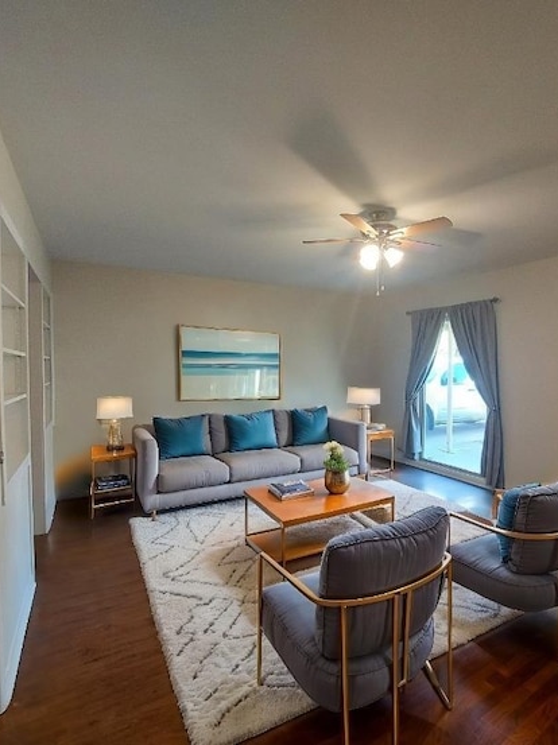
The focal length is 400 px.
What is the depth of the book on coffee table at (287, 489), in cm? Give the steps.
Opposite edges: (269, 492), (311, 487)
Physical size ≈ 32.1 cm
Size in the image = √((311 − 269)² + (492 − 487)²) = 42 px
Distance from the camera = focal length × physical size ÷ size in the image = 400 × 32.1 ÷ 42 = 305.7 cm
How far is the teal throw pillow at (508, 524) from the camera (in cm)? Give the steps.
Opposite edges: (536, 482), (503, 562)
Physical size ≈ 42.5 cm
Size in the image = √((536 − 503)² + (562 − 482)²) = 87 px
Distance from the camera = focal length × physical size ÷ size in the image = 400 × 42.5 ÷ 87 = 195.4 cm
